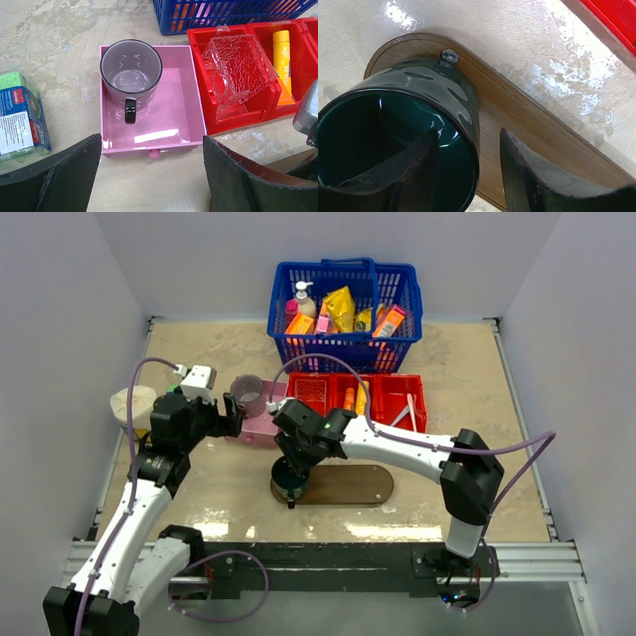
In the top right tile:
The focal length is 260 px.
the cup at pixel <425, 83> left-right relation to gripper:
left
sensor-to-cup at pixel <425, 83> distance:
131 mm
